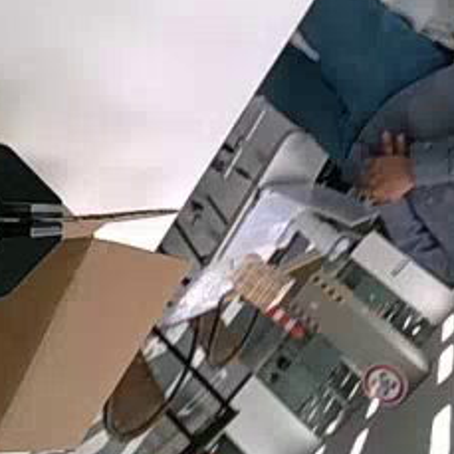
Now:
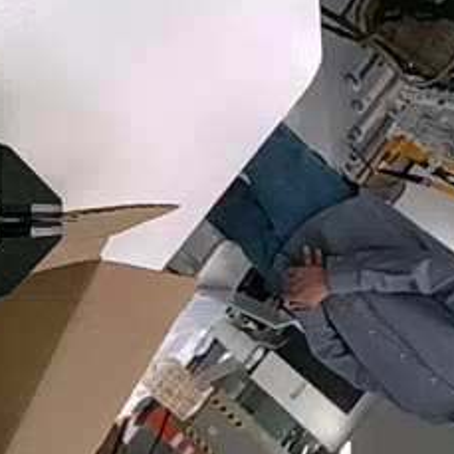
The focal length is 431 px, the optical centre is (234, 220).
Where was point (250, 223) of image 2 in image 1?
[322, 108]
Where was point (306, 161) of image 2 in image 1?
[385, 27]
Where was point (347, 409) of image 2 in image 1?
[452, 285]
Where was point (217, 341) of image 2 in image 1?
[299, 234]
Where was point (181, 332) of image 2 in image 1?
[257, 227]
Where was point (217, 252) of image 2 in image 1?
[286, 143]
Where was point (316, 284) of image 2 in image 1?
[398, 175]
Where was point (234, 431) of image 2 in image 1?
[334, 306]
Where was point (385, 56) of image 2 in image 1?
out of view
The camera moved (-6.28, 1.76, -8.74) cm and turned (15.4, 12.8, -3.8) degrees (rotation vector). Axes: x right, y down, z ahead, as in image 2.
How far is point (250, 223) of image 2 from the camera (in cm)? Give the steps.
Same point in image 1: (322, 108)
Lens distortion: small
With the camera's turn undone = (322, 108) rotated by (-15.4, -12.8, 3.8) degrees = (226, 230)
Parallax in x = 226 - 250 = -24 px
Pixels from centre = 226 - 234 = -8 px
Depth = (focal length * move right - pixels from centre * move ahead) / parallax = (431 * (-6.28) - (-8) * (-8.74)) / (-24) = (-2706.68 - 69.92) / (-24) = -2776.6 / (-24) = 115.7 cm
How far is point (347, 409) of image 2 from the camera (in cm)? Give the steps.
Same point in image 1: (452, 285)
Lens distortion: small
With the camera's turn undone = (452, 285) rotated by (-15.4, -12.8, 3.8) degrees = (345, 412)
Parallax in y = 412 - 409 = 3 px, too small to triangulate
Depth ~ 878.4 cm
